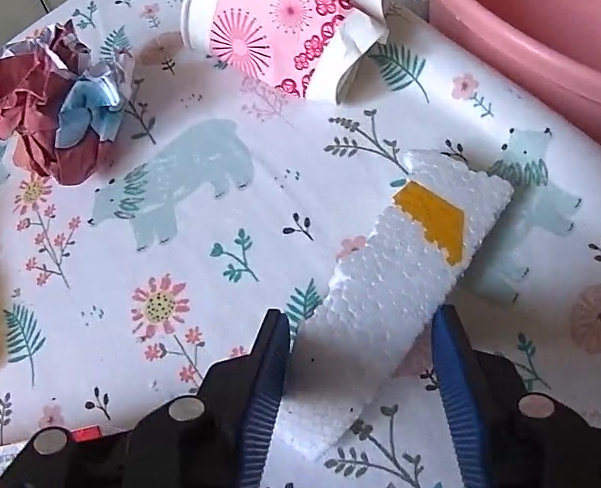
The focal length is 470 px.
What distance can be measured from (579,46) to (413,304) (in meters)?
0.35

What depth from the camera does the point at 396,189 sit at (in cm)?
15.5

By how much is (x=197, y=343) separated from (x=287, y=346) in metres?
0.04

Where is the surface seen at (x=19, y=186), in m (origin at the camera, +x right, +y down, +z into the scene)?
(-0.124, -0.022, 0.178)

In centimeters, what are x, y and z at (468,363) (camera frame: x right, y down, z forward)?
(3.5, 2.6, 9.4)

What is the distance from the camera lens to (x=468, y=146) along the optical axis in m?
0.16

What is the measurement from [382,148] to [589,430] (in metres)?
0.12

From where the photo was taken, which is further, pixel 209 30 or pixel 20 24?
pixel 20 24

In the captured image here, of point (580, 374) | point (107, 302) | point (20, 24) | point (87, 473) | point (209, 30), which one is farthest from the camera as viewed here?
point (20, 24)

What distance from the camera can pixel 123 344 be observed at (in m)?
0.14

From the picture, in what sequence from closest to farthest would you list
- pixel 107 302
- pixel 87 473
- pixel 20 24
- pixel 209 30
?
1. pixel 87 473
2. pixel 107 302
3. pixel 209 30
4. pixel 20 24

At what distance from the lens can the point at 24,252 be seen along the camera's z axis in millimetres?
164

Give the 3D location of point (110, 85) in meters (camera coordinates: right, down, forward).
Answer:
(-0.069, -0.054, 0.150)

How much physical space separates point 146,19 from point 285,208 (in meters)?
0.14

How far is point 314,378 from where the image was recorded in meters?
0.12

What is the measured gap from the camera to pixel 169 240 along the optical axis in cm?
15.9

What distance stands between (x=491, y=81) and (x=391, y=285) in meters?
0.09

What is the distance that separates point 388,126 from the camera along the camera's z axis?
16.6 centimetres

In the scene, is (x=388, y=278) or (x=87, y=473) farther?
(x=388, y=278)

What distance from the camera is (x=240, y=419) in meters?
0.08

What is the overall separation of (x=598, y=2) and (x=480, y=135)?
26.3cm

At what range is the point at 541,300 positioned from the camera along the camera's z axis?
0.13 meters

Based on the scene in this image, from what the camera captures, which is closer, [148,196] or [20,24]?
[148,196]
